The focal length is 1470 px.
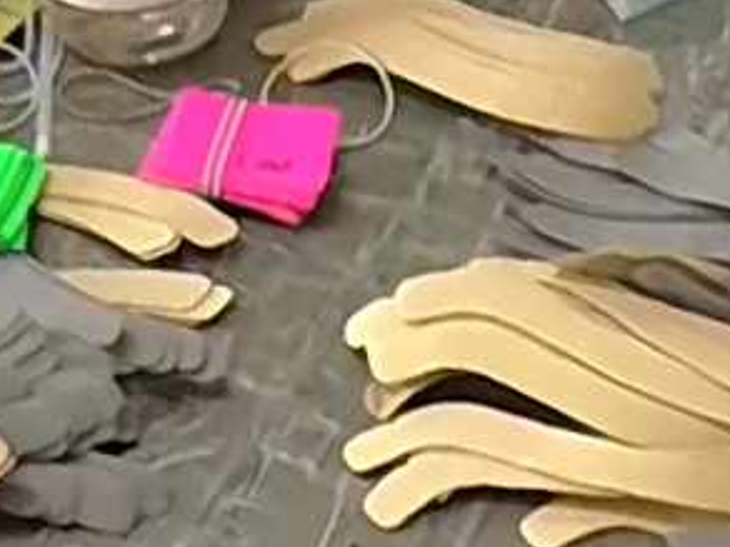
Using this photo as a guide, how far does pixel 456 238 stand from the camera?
565 millimetres

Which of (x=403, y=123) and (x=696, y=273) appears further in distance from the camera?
(x=403, y=123)

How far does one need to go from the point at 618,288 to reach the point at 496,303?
45 millimetres

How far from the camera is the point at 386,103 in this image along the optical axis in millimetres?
611

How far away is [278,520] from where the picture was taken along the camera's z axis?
1.584 ft

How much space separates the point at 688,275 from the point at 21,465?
237 mm

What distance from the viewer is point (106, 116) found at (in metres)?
0.61

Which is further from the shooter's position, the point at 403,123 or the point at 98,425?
the point at 403,123

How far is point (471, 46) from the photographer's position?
0.61 meters

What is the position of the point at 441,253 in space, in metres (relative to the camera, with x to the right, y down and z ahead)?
(0.029, -0.007, 0.560)

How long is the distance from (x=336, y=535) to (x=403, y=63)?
0.731 ft

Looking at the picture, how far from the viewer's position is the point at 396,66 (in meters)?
0.62

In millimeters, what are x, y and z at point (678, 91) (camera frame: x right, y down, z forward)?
(132, -76, 615)

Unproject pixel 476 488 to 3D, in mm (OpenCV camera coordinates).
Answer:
(37, 71, 481)

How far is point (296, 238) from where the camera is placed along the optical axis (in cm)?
56.6

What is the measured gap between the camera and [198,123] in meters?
0.58

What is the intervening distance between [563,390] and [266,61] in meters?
0.22

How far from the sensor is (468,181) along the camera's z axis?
1.902 feet

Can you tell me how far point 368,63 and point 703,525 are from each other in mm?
254

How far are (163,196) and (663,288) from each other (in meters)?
0.19
